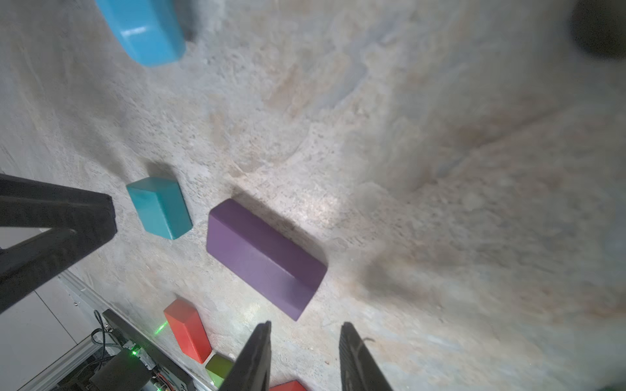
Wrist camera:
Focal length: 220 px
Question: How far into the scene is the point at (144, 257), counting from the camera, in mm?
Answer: 209

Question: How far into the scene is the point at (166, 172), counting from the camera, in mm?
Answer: 133

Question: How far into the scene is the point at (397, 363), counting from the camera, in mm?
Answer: 114

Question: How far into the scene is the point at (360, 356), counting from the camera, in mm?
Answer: 72

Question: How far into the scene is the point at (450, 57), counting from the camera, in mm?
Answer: 54

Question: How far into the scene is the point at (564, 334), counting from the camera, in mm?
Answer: 72

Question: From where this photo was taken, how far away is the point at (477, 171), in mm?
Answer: 63

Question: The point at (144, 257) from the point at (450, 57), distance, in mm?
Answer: 257

